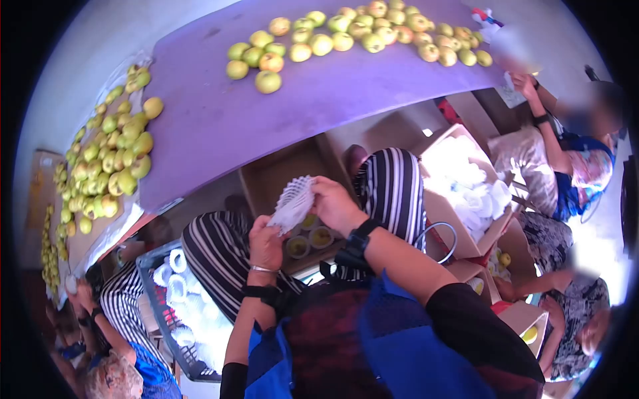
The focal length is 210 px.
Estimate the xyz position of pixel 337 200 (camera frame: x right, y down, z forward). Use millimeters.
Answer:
(21, -10, 353)

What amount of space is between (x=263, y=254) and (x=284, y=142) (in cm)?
21.3

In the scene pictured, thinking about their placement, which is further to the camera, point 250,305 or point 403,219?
point 403,219

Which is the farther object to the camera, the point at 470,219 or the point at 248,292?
the point at 470,219

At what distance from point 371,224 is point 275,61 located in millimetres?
415

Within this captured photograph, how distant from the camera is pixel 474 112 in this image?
65.5cm

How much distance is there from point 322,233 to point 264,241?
0.395 metres

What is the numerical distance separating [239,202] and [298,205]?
45.0 centimetres

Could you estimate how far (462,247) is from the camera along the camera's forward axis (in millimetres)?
562

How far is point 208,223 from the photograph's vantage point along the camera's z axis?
37.1 cm

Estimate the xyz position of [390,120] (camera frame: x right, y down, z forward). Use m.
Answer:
(0.308, -0.414, 0.887)

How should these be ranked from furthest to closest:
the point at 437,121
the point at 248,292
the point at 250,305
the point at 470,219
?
the point at 437,121 → the point at 470,219 → the point at 248,292 → the point at 250,305

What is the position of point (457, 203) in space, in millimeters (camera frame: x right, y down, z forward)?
(481, -12, 635)

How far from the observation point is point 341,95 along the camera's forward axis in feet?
1.303

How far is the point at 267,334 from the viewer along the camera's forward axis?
246mm

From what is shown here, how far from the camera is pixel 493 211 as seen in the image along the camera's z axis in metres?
0.565

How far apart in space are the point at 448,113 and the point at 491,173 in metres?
0.421

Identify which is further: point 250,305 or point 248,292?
point 248,292

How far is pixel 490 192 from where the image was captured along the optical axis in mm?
575

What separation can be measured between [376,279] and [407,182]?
186 millimetres

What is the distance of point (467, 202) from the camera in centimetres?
60.4

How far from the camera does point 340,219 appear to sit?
0.354 meters

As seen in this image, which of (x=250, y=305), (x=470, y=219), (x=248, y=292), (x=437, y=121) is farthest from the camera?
(x=437, y=121)
